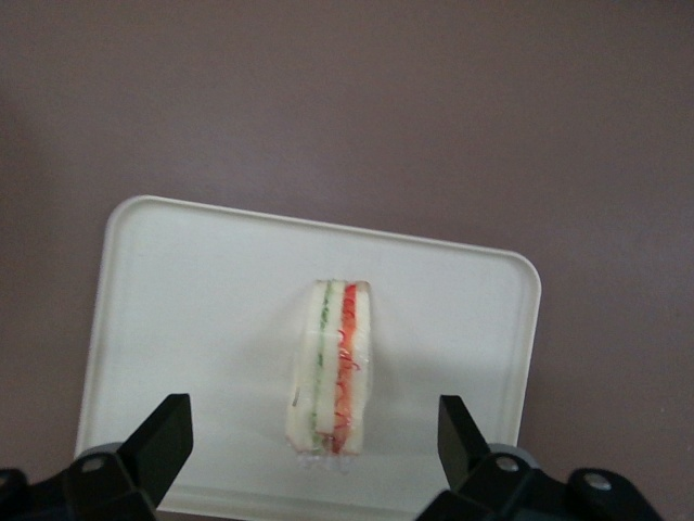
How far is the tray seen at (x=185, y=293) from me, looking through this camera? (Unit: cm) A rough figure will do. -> 36 cm.
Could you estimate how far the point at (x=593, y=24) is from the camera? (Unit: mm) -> Somewhere near 382 mm.
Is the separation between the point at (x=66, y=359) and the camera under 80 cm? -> Yes.
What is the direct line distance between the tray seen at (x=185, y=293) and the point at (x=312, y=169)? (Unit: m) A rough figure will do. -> Around 0.15 m.
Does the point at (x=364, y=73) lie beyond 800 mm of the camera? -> No.
